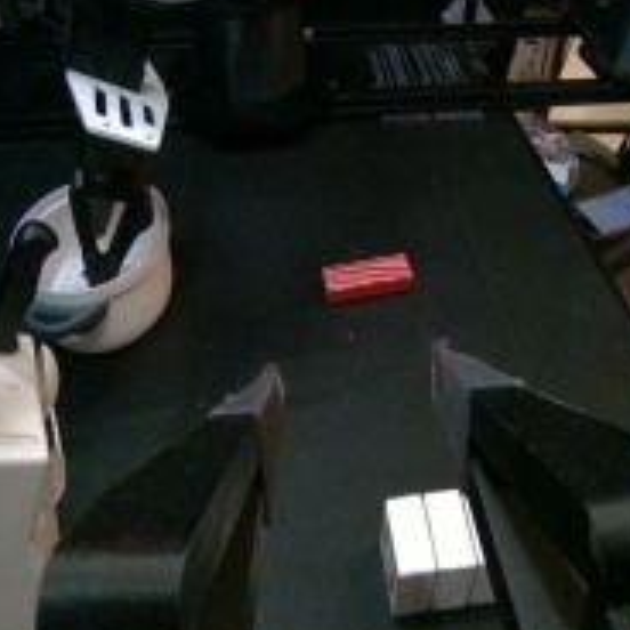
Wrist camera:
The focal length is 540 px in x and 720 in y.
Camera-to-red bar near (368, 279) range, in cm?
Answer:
46.9
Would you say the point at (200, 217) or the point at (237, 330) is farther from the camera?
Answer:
point at (200, 217)
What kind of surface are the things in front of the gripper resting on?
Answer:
They are resting on a flat, dark, nearly black surface.
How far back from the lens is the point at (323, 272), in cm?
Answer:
48.1
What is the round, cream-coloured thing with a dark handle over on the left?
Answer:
A cooking pot
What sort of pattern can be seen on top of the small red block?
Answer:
It has wavy, slanted stripes running across its top.
